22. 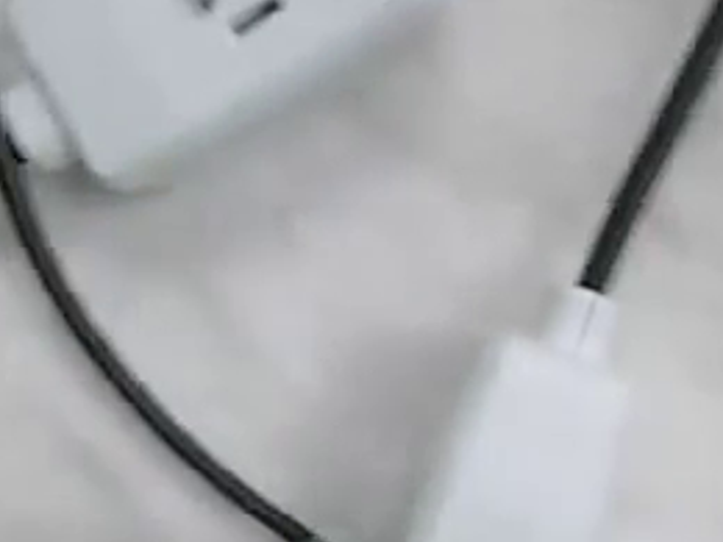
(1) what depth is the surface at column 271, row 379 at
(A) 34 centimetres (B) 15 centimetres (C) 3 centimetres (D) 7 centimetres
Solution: B
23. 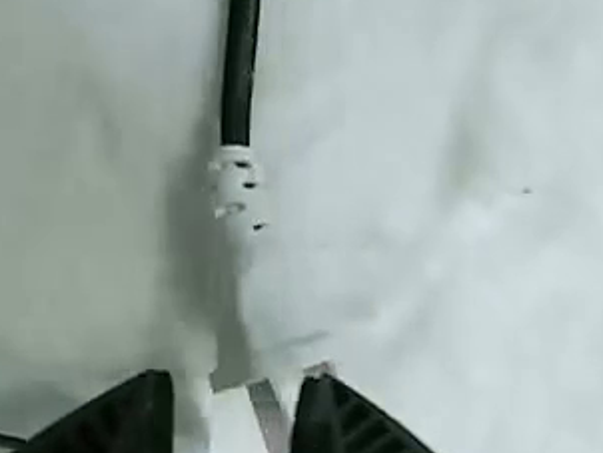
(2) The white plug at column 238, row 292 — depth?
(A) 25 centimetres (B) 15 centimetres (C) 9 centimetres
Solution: B
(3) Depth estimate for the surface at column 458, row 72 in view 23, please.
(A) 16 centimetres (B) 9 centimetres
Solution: A
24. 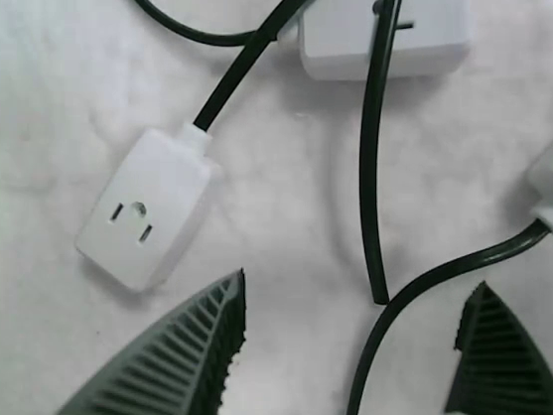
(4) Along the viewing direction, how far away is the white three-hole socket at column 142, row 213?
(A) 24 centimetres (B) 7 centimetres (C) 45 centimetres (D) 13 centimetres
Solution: D
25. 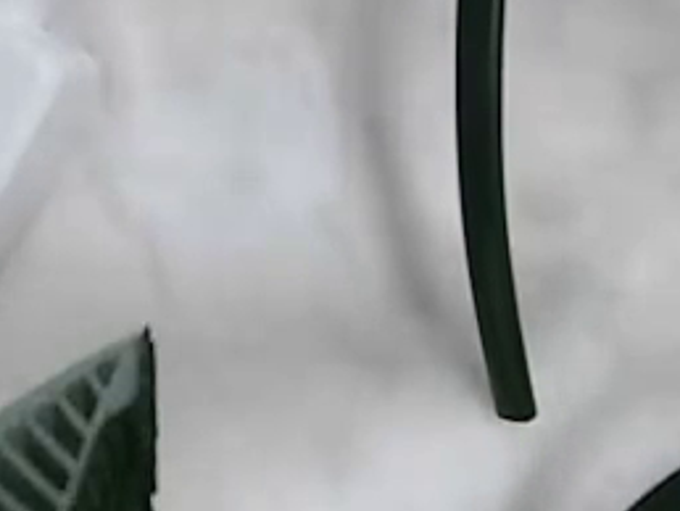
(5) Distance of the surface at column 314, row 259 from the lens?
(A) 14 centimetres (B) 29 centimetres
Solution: A
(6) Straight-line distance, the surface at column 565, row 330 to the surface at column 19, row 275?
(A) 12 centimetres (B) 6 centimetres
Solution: B
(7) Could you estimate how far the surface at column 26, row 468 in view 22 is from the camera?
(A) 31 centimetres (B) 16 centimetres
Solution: B
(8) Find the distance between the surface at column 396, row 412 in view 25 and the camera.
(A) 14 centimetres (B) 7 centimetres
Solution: A
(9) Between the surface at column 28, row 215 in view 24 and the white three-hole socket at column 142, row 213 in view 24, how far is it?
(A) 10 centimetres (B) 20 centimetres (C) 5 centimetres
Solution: C
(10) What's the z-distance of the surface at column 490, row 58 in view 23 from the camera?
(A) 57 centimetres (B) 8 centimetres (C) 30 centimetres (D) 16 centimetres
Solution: D
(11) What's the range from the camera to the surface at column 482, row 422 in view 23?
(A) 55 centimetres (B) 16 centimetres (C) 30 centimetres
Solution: B
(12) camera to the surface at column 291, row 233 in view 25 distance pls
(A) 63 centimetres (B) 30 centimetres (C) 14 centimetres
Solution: C
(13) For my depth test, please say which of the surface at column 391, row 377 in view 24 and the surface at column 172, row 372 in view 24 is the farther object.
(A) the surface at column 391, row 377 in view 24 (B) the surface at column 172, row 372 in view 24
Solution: A
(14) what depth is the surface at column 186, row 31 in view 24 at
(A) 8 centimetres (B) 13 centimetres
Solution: B
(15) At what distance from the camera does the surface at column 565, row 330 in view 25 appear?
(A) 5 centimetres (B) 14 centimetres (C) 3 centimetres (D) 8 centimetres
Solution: B
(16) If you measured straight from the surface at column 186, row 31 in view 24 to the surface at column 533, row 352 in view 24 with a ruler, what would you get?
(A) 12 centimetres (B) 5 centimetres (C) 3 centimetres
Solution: A
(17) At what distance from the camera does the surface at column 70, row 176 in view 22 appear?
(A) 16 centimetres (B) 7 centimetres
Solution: A
